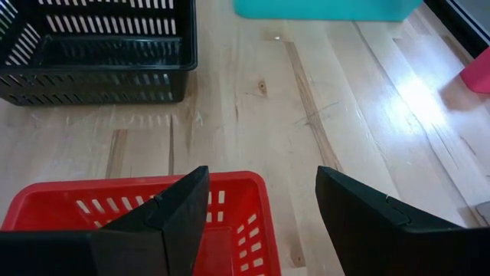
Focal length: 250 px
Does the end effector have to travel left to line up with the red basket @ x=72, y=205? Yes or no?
yes
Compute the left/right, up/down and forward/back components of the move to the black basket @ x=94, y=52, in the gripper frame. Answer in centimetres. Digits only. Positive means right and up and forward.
(-15.3, 4.8, 15.4)
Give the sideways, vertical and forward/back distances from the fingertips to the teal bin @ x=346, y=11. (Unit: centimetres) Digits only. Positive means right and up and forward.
(11.7, 9.3, 24.5)
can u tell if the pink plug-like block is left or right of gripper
right
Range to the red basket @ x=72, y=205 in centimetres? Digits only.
12.3
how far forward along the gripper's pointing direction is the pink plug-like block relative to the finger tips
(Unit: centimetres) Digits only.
18.0
